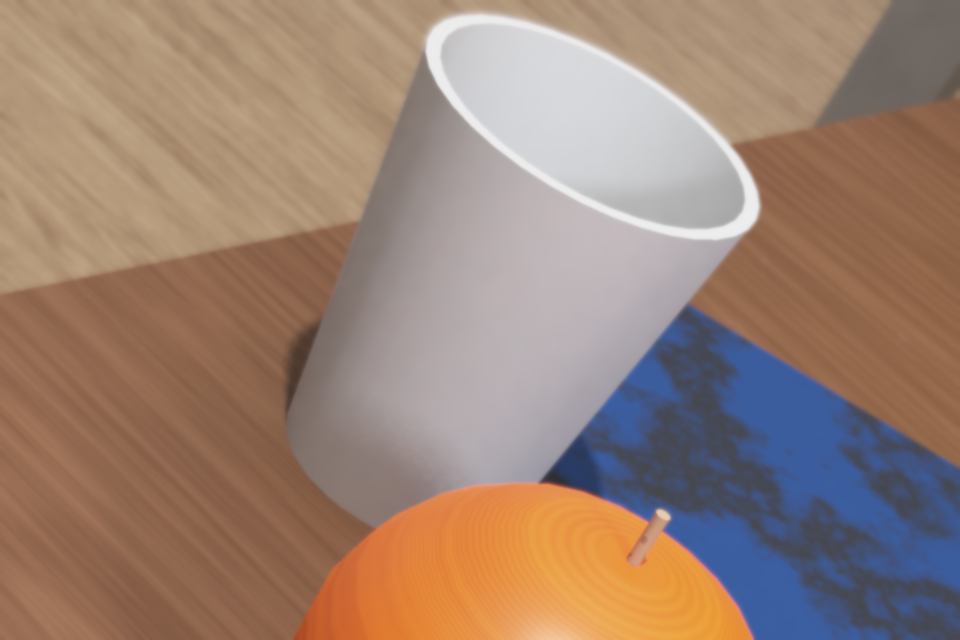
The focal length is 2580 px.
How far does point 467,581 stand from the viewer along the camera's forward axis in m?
0.400

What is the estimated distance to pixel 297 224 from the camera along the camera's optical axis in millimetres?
2546

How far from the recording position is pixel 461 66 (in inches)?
20.68

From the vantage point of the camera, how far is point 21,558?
1.531ft

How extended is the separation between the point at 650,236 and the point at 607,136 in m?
0.066

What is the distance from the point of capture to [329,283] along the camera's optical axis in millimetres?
600

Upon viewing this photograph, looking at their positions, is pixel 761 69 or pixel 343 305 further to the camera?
pixel 761 69

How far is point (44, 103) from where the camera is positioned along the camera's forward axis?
2506mm

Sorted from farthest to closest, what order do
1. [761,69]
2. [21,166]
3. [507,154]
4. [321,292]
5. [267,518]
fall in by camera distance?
[761,69]
[21,166]
[321,292]
[267,518]
[507,154]

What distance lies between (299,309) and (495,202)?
11.2cm

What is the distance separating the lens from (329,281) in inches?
23.63

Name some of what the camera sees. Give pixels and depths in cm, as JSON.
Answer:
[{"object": "cup", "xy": [508, 265], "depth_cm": 48.7}]

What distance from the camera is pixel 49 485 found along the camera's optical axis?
48.8cm

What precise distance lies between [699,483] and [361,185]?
2089 mm

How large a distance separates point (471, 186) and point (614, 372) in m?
0.053

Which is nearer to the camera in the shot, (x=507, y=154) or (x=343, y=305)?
(x=507, y=154)

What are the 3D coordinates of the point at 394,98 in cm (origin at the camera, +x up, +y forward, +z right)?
(24.7, 288.5, -9.6)

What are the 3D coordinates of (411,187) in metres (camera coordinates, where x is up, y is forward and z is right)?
(0.025, 0.496, -0.013)
